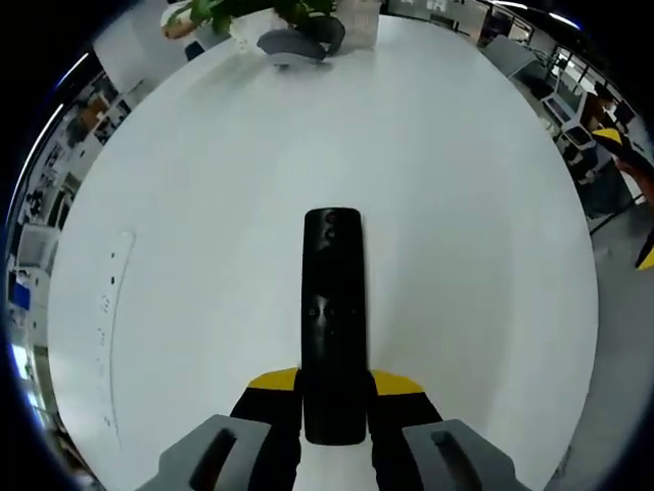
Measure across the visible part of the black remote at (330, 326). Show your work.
Physical size ≈ 3.5 cm
Opposite edges: (301, 326), (365, 326)
Size in the image = 365 - 301 = 64 px
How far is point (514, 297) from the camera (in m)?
0.13
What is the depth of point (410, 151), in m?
0.17
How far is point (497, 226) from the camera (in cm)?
14.8
